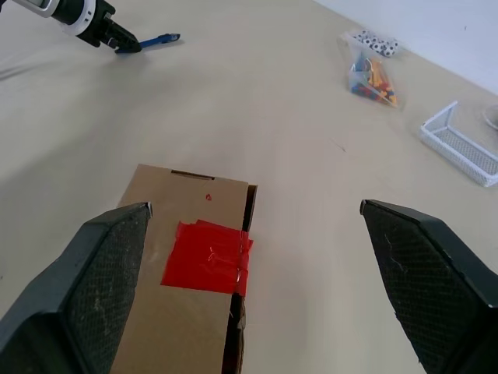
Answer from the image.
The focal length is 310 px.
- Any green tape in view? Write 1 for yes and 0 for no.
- 0
